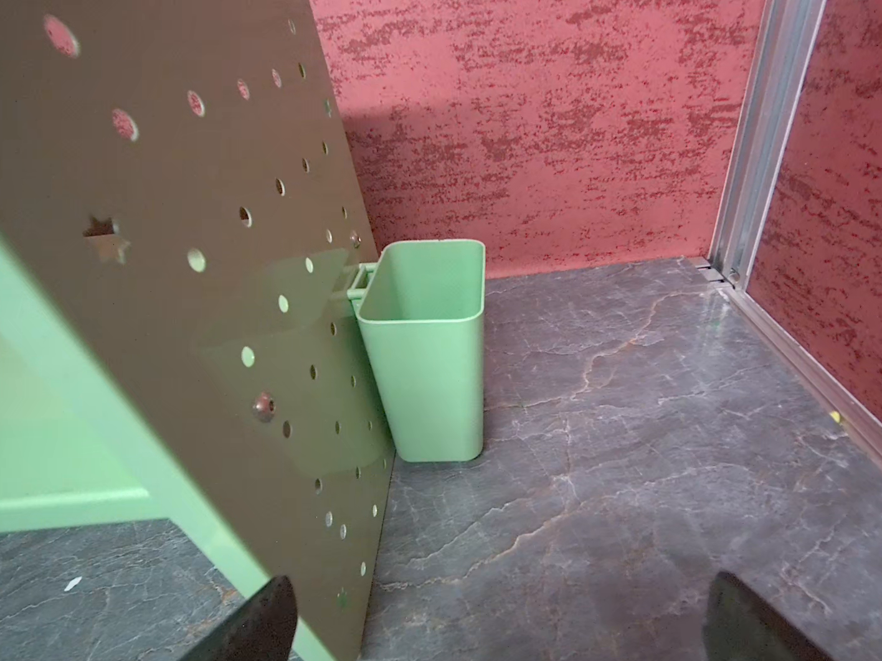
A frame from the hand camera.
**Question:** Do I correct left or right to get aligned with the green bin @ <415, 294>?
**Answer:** left

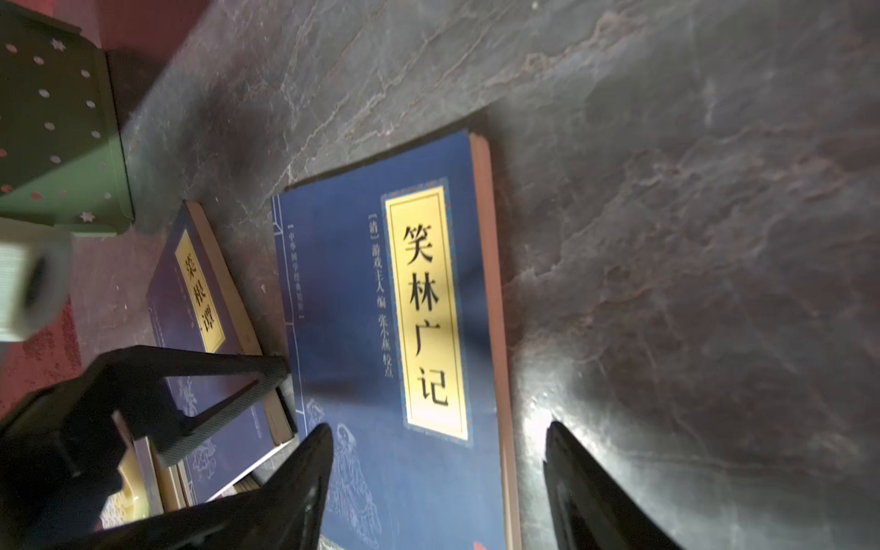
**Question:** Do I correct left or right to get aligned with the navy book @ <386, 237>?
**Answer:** left

